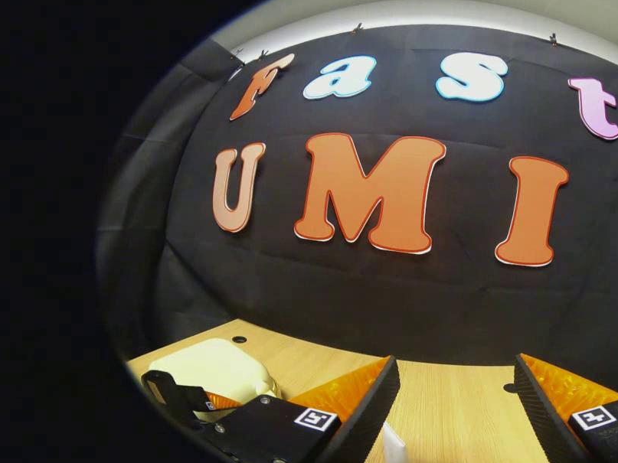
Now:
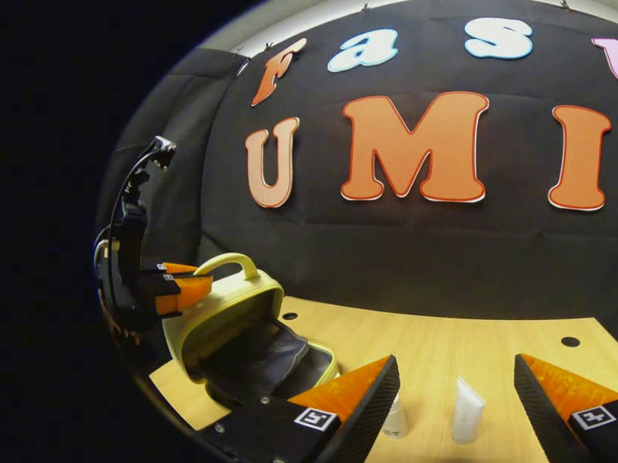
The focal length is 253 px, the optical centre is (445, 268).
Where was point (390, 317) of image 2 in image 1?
[333, 354]
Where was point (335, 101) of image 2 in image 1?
[302, 132]
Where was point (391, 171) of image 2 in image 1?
[343, 214]
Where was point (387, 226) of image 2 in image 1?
[335, 268]
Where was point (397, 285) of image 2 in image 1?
[341, 324]
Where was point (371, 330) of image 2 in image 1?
[317, 363]
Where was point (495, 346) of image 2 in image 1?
[436, 388]
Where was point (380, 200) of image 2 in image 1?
[330, 242]
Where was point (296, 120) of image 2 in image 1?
[263, 146]
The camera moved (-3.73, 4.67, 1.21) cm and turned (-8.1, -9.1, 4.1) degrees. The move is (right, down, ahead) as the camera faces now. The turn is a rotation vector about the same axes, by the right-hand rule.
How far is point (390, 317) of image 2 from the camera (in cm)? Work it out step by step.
Match in image 1: (333, 354)
Lens distortion: too large to triangulate
Estimated depth ~ 71.5 cm
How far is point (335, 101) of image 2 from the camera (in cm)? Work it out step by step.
Match in image 1: (302, 132)
Lens distortion: too large to triangulate
Estimated depth ~ 46.3 cm
